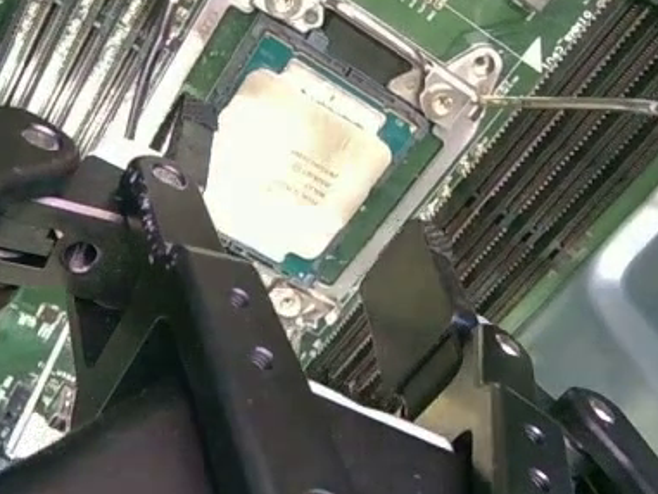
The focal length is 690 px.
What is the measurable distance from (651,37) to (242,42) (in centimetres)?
9.9

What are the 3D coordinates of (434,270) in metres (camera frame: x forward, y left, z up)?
(0.140, -0.021, -0.005)

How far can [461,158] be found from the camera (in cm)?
18.7

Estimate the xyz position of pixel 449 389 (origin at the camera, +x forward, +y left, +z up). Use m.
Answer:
(0.117, -0.020, -0.024)

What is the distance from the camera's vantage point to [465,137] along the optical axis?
0.18m

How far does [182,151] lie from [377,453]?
0.07m

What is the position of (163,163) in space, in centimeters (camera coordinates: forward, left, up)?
(11.6, 2.9, 1.5)

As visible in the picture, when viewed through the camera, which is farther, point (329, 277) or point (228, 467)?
point (329, 277)

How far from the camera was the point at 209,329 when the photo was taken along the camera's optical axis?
3.13 inches

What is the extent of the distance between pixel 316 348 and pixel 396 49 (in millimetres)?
93

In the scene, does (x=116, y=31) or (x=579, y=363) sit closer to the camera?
(x=116, y=31)

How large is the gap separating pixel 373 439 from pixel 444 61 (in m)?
0.11

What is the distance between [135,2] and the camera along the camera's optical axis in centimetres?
15.7

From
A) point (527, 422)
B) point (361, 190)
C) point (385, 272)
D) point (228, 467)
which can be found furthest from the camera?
point (361, 190)

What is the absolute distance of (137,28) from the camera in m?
0.16

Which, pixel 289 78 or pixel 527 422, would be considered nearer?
pixel 527 422

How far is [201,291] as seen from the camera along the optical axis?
0.09m

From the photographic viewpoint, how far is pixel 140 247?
0.330ft

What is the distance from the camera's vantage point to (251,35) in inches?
6.41

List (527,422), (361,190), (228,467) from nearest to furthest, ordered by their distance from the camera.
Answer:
1. (228,467)
2. (527,422)
3. (361,190)

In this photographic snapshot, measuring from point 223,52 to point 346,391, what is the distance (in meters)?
0.11

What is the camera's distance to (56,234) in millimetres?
100
